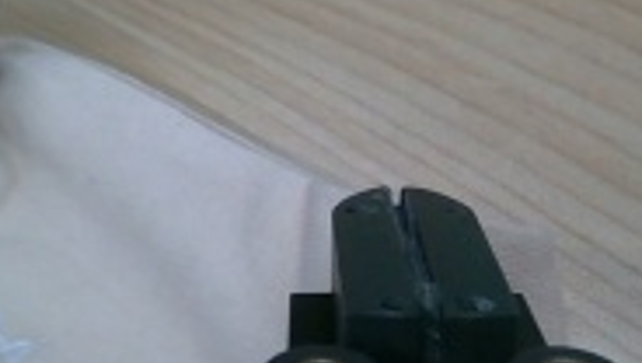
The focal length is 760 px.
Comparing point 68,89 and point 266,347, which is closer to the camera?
point 266,347

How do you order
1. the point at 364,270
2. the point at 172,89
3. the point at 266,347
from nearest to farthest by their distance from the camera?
the point at 364,270 < the point at 266,347 < the point at 172,89

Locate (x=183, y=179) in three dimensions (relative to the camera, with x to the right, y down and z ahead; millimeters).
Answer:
(-29, 0, 159)

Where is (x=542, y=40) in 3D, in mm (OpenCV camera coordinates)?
(47, -30, 160)

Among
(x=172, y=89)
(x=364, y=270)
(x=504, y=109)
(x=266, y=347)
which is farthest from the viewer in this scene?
(x=172, y=89)

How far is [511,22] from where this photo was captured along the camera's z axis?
16.4 cm

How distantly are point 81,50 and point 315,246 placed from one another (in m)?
0.09

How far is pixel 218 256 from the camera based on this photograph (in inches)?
5.82

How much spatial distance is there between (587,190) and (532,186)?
0.40 inches

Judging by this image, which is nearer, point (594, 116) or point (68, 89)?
point (594, 116)

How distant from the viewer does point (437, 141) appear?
152mm

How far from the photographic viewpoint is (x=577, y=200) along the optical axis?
138 millimetres

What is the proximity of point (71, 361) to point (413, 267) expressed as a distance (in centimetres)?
8.7

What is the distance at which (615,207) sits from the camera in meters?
0.14

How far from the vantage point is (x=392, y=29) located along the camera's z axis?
0.17 metres

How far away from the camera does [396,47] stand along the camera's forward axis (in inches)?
6.62

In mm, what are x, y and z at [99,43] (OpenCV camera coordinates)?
(-55, -34, 191)

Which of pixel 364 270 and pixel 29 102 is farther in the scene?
pixel 29 102

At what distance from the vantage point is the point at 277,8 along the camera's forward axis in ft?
0.60

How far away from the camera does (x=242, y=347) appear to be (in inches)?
5.34

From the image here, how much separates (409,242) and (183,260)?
2.76 inches

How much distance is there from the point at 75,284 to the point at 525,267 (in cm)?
8.9
